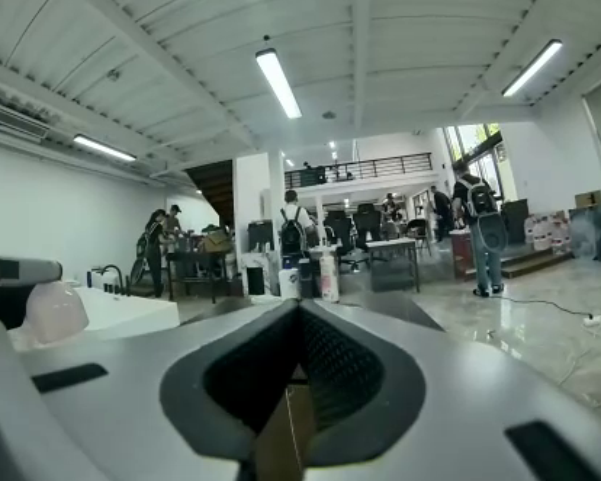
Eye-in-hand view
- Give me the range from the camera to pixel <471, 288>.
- 2792 mm or so.
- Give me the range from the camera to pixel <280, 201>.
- 3870 mm or so.
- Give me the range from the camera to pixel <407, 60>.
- 1951 mm or so.
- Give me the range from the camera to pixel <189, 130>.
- 3286 mm or so.
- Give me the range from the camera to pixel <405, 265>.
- 3705 mm or so.
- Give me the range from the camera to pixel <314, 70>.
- 2149 mm or so.
